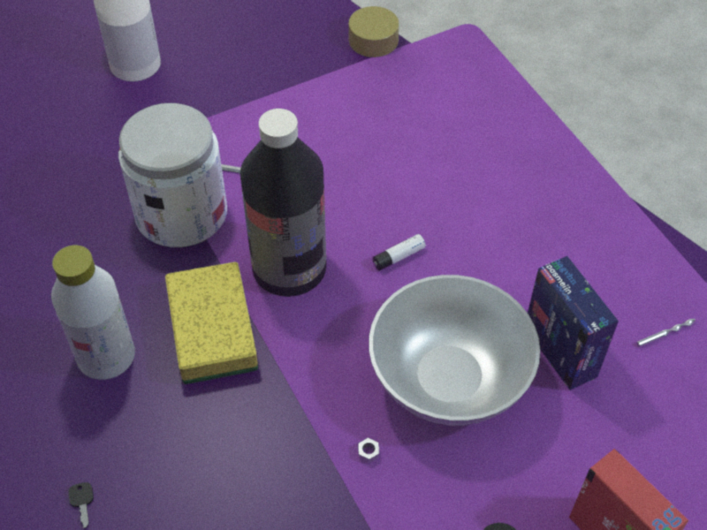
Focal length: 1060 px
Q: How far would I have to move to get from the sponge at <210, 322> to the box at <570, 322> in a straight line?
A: roughly 11.9 inches
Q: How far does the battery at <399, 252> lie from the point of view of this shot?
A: roughly 38.2 inches
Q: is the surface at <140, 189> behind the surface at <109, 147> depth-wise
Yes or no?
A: no
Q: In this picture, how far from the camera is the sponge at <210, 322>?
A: roughly 35.7 inches
